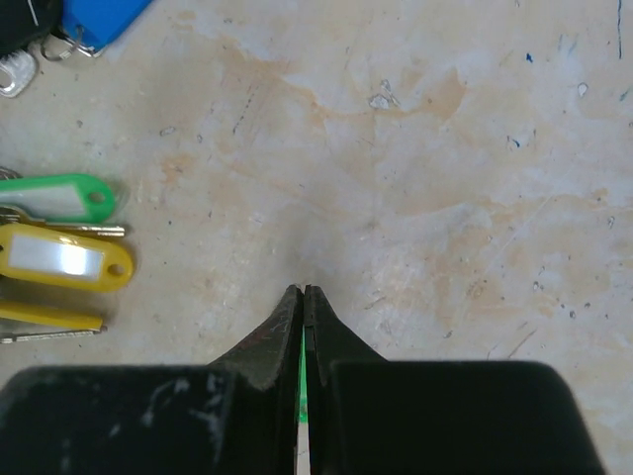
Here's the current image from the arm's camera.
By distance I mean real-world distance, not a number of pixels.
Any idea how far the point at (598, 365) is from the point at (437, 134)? About 124 mm.
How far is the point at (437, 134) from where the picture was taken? About 158 mm.
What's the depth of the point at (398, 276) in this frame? About 163 mm.
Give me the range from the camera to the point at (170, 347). About 162 mm.
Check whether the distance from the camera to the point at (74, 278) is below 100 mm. No.
